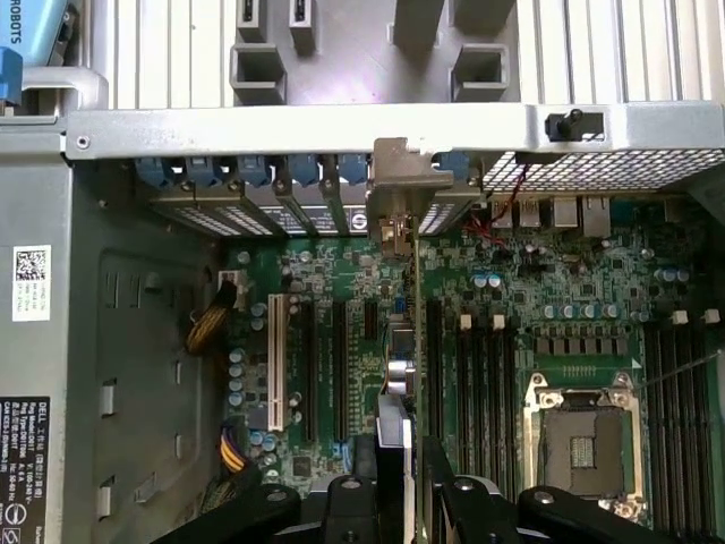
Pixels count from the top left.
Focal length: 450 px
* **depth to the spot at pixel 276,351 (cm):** 28.3
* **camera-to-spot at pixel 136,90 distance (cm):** 33.1
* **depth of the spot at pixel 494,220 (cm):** 27.7
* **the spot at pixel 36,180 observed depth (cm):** 15.1
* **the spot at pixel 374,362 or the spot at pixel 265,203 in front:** spot at pixel 265,203
